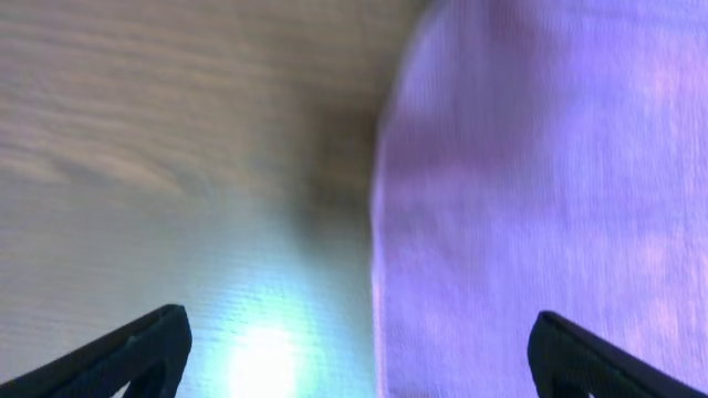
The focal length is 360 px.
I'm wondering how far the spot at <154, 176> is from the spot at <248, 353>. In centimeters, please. about 10.2 cm
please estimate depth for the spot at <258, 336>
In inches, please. about 7.2 in
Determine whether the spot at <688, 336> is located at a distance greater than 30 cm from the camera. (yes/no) no
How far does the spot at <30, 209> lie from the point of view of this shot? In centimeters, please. about 18.3 cm
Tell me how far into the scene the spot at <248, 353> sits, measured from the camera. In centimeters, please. about 18.2 cm
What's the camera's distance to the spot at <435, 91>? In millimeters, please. about 182 mm
